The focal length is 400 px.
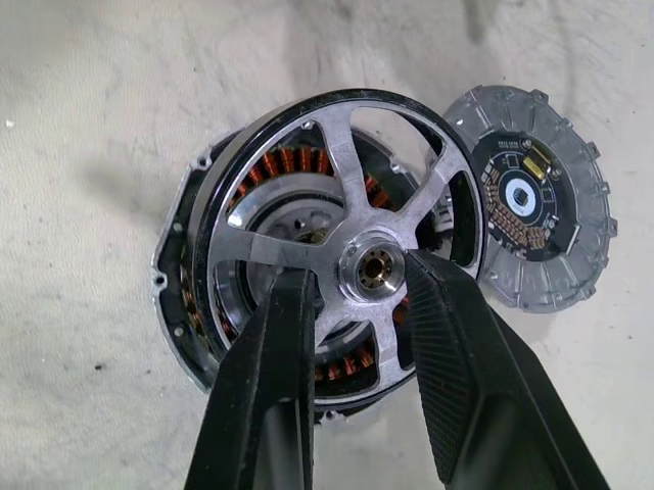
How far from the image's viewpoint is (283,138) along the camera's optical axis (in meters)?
0.098

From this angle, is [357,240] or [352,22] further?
[352,22]

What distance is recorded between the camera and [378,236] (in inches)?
3.99

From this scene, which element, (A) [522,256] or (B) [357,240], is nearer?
(B) [357,240]

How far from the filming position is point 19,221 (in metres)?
0.116

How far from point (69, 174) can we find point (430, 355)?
116mm

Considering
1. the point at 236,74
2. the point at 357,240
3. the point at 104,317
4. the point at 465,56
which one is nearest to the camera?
the point at 357,240

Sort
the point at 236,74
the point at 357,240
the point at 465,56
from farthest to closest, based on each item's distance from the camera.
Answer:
1. the point at 465,56
2. the point at 236,74
3. the point at 357,240

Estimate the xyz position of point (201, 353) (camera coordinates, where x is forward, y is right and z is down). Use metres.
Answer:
(0.109, -0.033, 0.029)

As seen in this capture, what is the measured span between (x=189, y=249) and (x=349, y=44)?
0.388ft

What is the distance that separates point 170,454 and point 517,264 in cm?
13.5

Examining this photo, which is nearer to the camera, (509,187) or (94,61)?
(94,61)

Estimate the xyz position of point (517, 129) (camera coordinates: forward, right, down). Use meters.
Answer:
(0.163, 0.079, -0.048)

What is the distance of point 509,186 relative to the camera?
15.8 cm

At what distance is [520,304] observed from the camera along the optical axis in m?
0.145

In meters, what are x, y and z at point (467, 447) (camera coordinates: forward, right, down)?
(0.063, 0.023, 0.032)

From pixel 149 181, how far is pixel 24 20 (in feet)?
0.195

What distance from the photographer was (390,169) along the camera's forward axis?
0.394 feet

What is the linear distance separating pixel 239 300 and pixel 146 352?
0.145ft

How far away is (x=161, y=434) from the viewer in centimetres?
12.5

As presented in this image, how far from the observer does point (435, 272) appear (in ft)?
0.269

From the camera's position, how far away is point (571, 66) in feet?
0.736

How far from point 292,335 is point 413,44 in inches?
6.34
